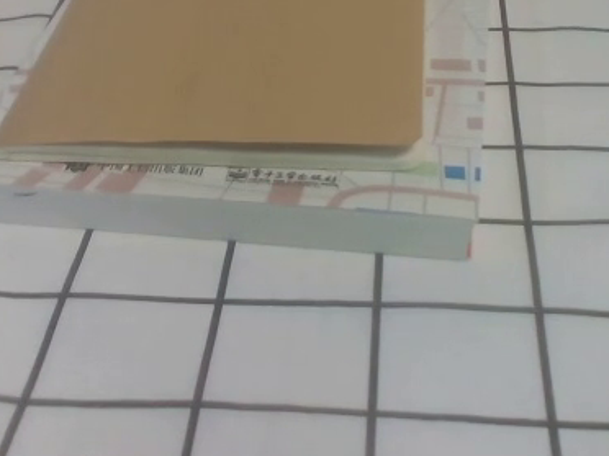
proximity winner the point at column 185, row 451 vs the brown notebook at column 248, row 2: The point at column 185, row 451.
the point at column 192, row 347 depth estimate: 292 mm.
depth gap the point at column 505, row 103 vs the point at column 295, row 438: 103 mm.
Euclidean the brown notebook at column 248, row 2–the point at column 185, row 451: 186 mm.
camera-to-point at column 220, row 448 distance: 266 mm.
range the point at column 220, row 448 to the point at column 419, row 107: 131 mm.
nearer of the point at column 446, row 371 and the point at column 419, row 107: The point at column 446, row 371.
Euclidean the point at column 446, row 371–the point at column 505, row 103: 131 mm.
